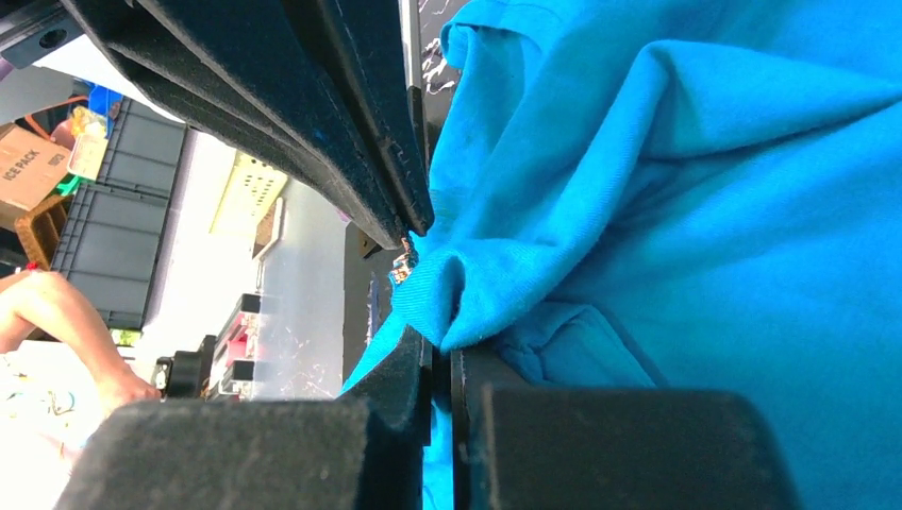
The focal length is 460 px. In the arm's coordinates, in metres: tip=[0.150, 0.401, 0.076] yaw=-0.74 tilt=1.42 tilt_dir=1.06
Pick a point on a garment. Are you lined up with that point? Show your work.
Garment: at (692, 213)
Spot straight below the gripper: (559, 339)
Offset right in the picture: about 0.070 m
Offset up in the picture: about 0.019 m
Picture right, in the arm's axes = (cos(yaw), sin(yaw)) = (cos(-0.74), sin(-0.74)) = (0.738, -0.674)
Picture up, in the arm's axes = (-sin(yaw), cos(yaw)) = (0.674, 0.738)
Move = offset right * picture right + offset up * picture up = 0.070 * (0.738, -0.674) + 0.019 * (0.674, 0.738) = (0.064, -0.033) m
Goal = tip + move = (0.150, 0.401) + (0.064, -0.033) = (0.214, 0.368) m
Distance to move = sqrt(0.064^2 + (-0.033)^2) = 0.072 m
Lined up (within 0.02 m)? 0.072 >= 0.02, so no
